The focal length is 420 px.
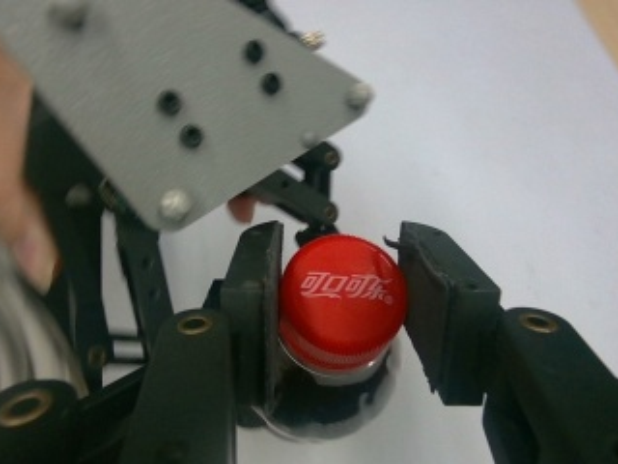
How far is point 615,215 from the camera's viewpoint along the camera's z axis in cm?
34.7

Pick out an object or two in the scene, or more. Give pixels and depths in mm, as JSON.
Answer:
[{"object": "red cap", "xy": [340, 290], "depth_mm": 96}]

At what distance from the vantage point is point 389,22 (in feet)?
1.377

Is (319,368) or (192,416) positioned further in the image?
(319,368)

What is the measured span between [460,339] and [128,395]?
0.071 m

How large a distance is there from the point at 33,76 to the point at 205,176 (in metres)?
0.028

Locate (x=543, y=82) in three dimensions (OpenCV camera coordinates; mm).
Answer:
(225, -144, 404)

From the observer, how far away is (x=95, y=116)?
0.062 m

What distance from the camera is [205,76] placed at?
0.069 metres

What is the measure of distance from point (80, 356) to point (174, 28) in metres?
0.081

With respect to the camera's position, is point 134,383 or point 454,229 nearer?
point 134,383

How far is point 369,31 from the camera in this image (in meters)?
0.412

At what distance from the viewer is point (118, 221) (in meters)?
0.105

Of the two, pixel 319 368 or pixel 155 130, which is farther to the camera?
pixel 319 368

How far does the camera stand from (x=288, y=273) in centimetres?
10.8

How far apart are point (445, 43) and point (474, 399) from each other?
39.9 cm

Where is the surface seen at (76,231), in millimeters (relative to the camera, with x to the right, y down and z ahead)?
(-54, 0, 97)

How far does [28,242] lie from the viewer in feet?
0.311
